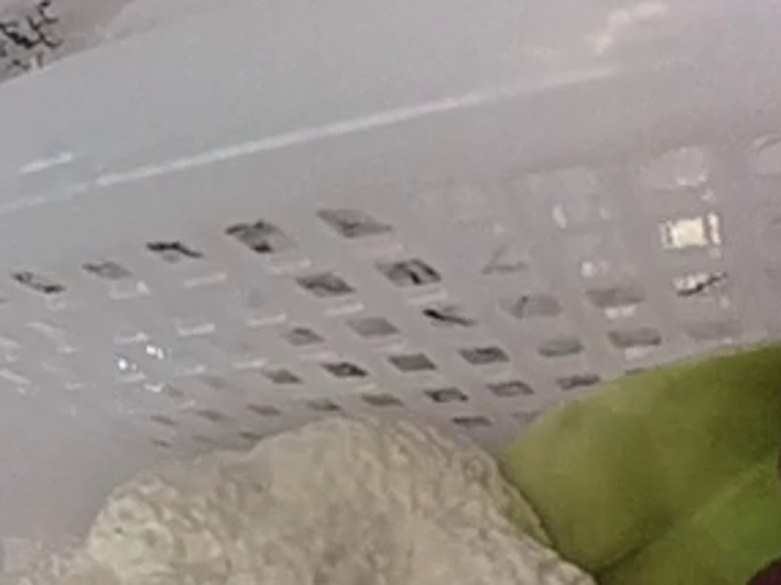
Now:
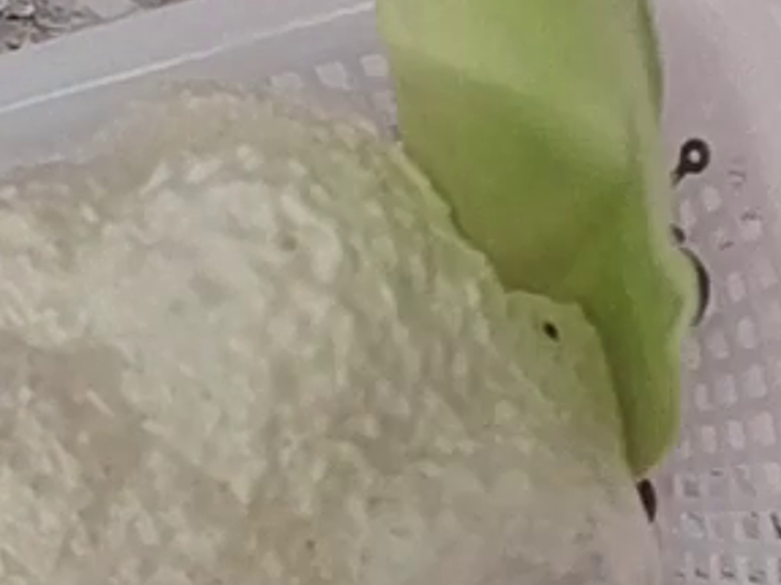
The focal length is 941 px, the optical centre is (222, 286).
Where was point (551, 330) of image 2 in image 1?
moved
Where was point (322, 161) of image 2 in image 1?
moved
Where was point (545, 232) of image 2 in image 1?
moved
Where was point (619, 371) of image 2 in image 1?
moved
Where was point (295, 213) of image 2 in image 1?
moved
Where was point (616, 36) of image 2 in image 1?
moved
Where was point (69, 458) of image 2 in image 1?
moved
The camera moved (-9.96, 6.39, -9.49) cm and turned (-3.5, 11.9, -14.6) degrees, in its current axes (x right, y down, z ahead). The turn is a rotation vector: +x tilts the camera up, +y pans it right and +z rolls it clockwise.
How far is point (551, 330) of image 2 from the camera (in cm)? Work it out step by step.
Match in image 1: it moved, so can't triangulate
Estimated depth ~ 7.8 cm
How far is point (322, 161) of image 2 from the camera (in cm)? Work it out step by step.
Match in image 1: it moved, so can't triangulate
Estimated depth ~ 7.5 cm
